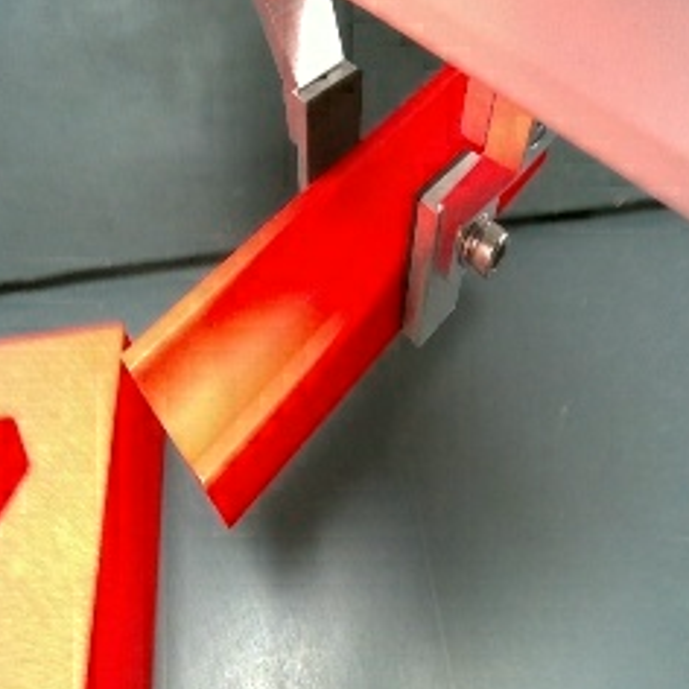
What's nearer the camera in this picture, the spot at pixel (153,167) or the spot at pixel (106,602)?
the spot at pixel (106,602)

which one closer to camera, the spot at pixel (252,258) or the spot at pixel (503,567)?
the spot at pixel (252,258)

Tell me how far into the scene the spot at pixel (147,270) sits, measured from the camera.
approx. 248mm

Tell me the distance between the camera and the spot at pixel (439,147).
approx. 147mm

Tell me how far into the scene the spot at pixel (634,591) sits, measured from the camera.
approx. 175mm

How far are the spot at pixel (153,167) and the spot at pixel (252,258) from each other?
approx. 145mm

